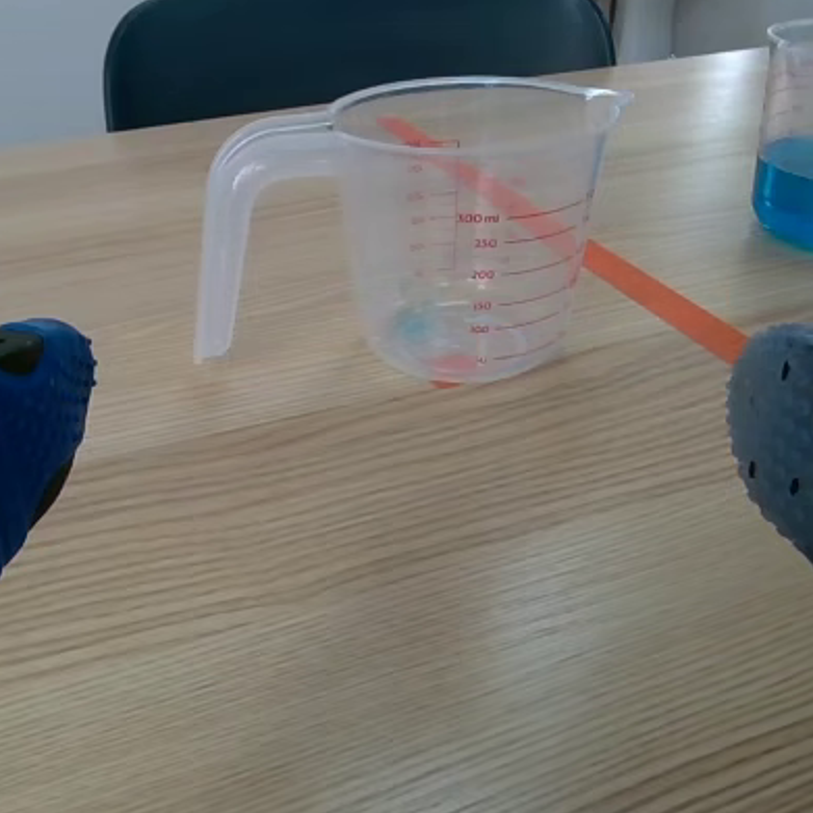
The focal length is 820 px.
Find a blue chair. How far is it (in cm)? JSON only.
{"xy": [329, 44], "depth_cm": 69.6}
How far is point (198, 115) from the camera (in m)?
0.676
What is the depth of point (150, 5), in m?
0.659
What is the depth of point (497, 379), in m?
0.284
